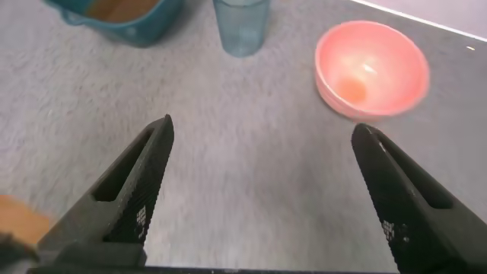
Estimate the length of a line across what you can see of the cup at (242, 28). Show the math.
True size: about 7.2 cm
Edge pixels: (218, 28), (265, 28)
Size in pixels = 265 - 218 = 47 px
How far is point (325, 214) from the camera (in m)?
0.33
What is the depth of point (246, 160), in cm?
35.6
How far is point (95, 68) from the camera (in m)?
0.41
